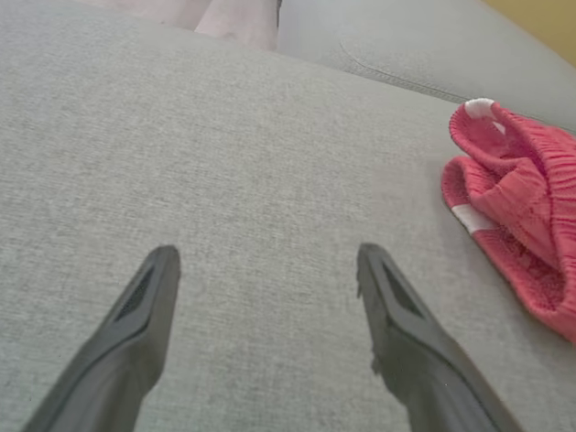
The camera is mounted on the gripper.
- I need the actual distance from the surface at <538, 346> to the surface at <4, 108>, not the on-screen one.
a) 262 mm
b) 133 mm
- a
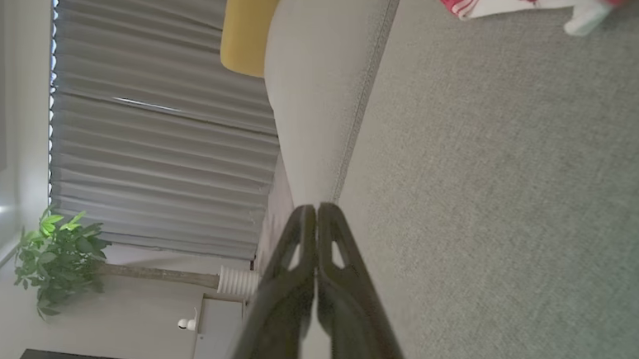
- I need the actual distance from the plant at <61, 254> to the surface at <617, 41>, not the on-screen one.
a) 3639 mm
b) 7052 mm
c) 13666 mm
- a
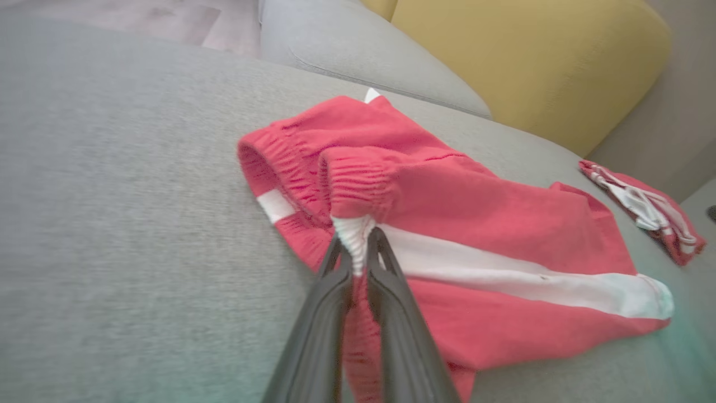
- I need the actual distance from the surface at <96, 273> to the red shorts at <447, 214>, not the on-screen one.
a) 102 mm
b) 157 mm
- b
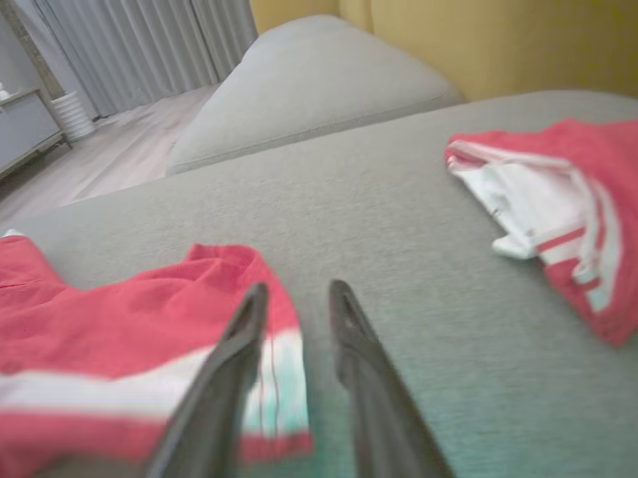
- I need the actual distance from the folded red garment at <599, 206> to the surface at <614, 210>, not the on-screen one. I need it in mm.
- 6 mm
